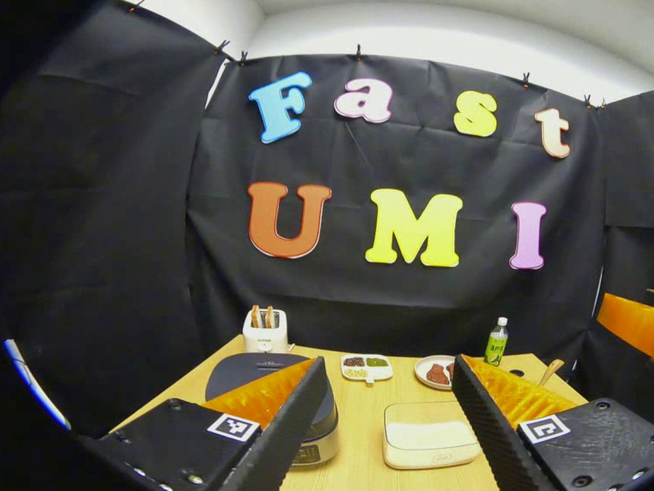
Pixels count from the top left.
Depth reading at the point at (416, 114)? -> 34.8 in.
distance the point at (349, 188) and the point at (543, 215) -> 29.1 in or so.
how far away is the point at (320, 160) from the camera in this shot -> Estimated at 37.9 in.
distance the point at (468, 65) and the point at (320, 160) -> Somewhere around 31.6 in.
